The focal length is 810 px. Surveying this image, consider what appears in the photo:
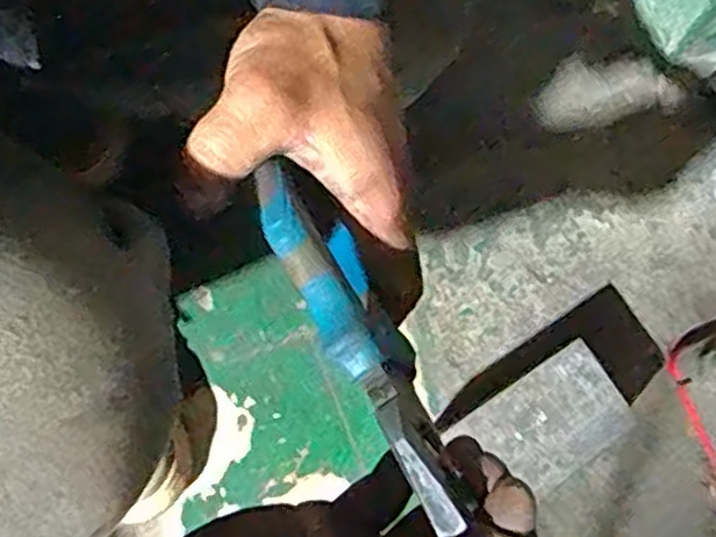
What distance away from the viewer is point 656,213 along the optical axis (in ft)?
2.367

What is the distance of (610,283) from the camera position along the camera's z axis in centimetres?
71.0

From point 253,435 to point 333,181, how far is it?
1.308 feet

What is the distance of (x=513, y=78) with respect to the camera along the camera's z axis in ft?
2.442

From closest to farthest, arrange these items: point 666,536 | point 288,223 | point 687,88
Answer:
point 288,223 < point 666,536 < point 687,88

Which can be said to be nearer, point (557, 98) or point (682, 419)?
point (682, 419)

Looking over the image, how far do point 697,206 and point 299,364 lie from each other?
388 mm

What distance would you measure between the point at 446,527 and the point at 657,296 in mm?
500

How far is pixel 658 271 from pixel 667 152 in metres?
0.119

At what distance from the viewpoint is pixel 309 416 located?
688 millimetres

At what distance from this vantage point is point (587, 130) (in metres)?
0.763

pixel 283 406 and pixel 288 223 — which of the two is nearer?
pixel 288 223

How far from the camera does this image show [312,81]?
1.038 feet

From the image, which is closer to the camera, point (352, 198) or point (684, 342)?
point (352, 198)

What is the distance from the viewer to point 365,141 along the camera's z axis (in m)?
0.322

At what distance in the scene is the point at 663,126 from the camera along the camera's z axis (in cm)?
74.6

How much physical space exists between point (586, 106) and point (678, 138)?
9.1cm

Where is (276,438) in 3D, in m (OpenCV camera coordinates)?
(-0.067, 0.141, 0.677)

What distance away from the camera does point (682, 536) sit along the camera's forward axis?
25.80 inches

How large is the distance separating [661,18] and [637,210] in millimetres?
170

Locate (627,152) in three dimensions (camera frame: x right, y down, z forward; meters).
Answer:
(0.256, -0.110, 0.756)

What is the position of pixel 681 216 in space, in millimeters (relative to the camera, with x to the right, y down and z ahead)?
(295, -47, 722)

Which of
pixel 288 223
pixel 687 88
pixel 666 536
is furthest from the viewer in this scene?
pixel 687 88
